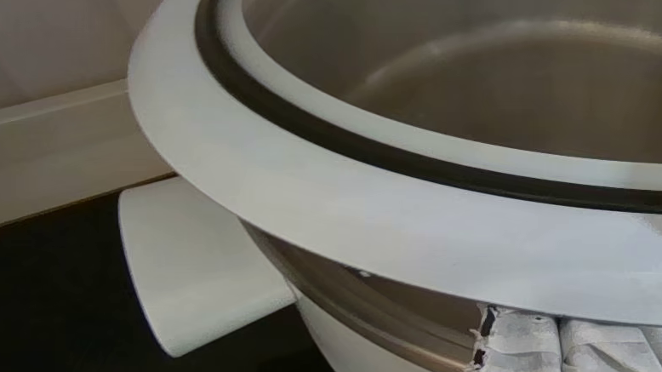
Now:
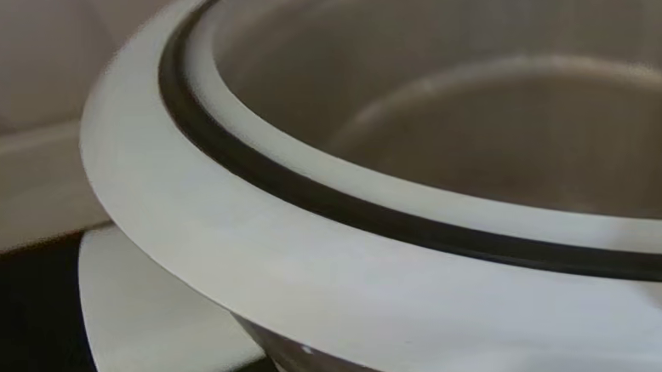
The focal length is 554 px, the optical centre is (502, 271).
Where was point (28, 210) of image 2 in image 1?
[46, 178]
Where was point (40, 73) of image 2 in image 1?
[54, 43]
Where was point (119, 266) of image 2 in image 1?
[161, 219]
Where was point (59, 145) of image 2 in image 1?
[74, 114]
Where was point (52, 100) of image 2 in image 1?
[65, 70]
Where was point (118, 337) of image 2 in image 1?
[165, 283]
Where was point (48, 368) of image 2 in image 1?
[80, 324]
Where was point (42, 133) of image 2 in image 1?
[57, 102]
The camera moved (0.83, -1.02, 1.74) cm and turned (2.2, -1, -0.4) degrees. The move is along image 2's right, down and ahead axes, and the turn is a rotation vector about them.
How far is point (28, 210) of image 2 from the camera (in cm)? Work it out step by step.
In image 1: (46, 178)
Lens distortion: too large to triangulate
Depth ≈ 33.3 cm
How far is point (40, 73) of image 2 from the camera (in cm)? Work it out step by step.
In image 1: (54, 43)
Lens distortion: too large to triangulate
Depth ≈ 32.4 cm
